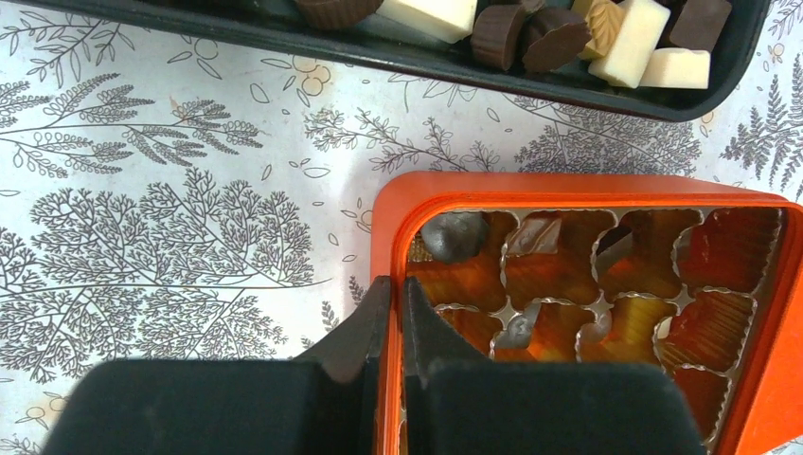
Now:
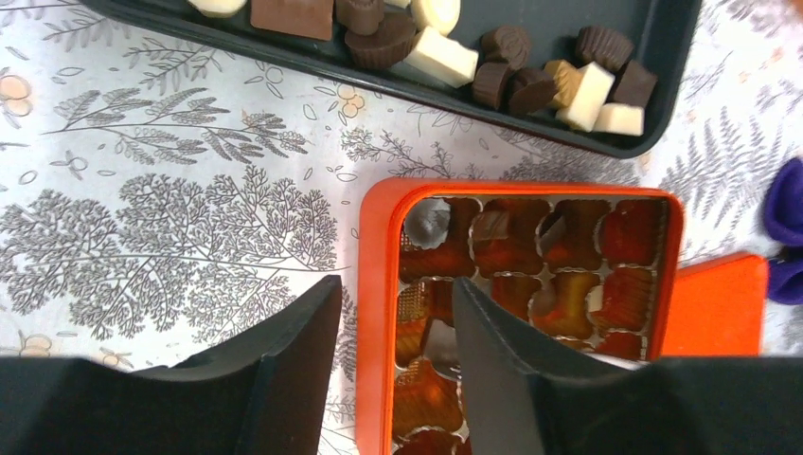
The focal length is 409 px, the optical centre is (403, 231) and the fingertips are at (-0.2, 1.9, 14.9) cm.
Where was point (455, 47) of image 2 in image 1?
out of view
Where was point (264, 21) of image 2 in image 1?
out of view
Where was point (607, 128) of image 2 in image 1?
[660, 82]
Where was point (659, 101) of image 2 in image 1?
[734, 37]
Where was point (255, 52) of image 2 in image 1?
[175, 23]
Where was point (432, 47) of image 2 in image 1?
out of view
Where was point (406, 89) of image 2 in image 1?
[383, 55]
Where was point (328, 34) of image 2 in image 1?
out of view
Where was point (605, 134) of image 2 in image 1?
[657, 89]
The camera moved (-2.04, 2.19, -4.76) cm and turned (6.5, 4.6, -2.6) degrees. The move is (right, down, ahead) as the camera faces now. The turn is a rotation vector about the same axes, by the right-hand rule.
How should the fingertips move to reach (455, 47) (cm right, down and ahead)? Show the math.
Same point in image 1: out of view, so can't triangulate
Depth ~ 21.0 cm
Right of the camera = (x - centre x) * depth / focal length = (455 - 403) * 21.0 / 409 = 2.7 cm
Down from the camera = (y - centre y) * depth / focal length = (47 - 231) * 21.0 / 409 = -9.4 cm
Offset = (right, down, depth) - fingertips = (2.7, -9.4, 21.0) - (-0.2, 1.9, 14.9) = (2.9, -11.3, 6.1) cm
If I closed now, would that point be between the fingertips? no
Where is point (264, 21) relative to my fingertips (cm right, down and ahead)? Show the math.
Same point in image 1: out of view, so can't triangulate
Depth ~ 18.1 cm
Right of the camera = (x - centre x) * depth / focal length = (264 - 403) * 18.1 / 409 = -6.2 cm
Down from the camera = (y - centre y) * depth / focal length = (21 - 231) * 18.1 / 409 = -9.3 cm
Offset = (right, down, depth) - fingertips = (-6.2, -9.3, 18.1) - (-0.2, 1.9, 14.9) = (-6.0, -11.2, 3.2) cm
If I closed now, would that point be between the fingertips? no
